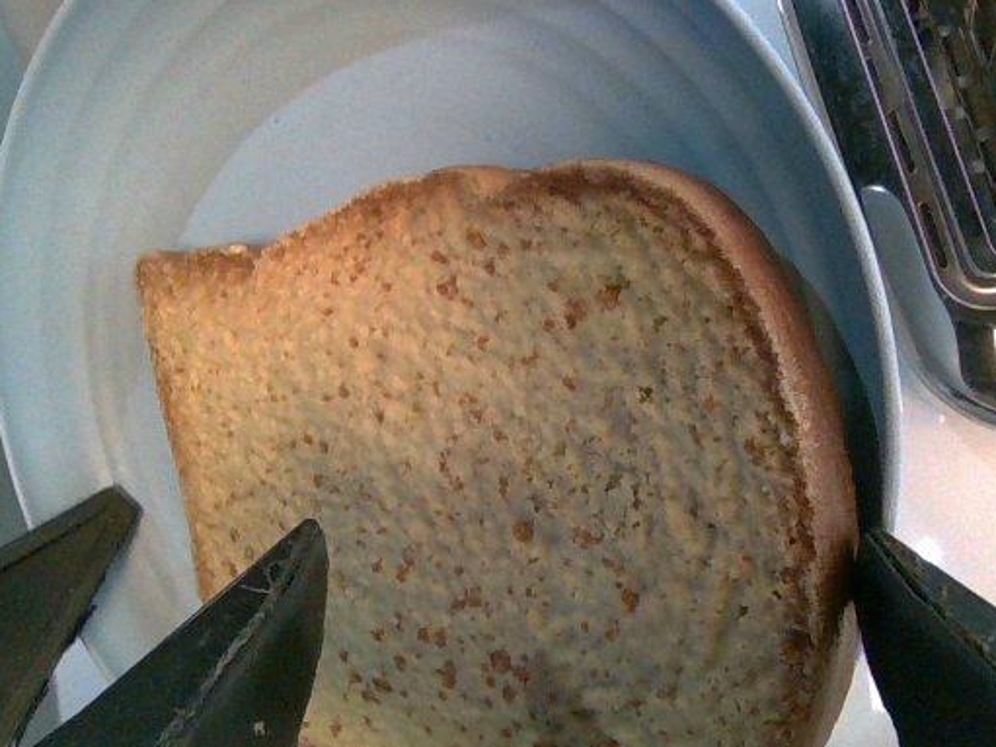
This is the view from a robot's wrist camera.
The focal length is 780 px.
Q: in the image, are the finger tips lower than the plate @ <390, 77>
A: Yes.
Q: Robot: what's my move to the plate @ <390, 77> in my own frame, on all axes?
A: 35mm to the left, then 45mm up, then 88mm forward.
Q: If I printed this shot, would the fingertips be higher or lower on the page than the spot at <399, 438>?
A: Lower.
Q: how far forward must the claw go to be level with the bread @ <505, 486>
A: ~23mm.
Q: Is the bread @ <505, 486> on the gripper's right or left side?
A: Left.
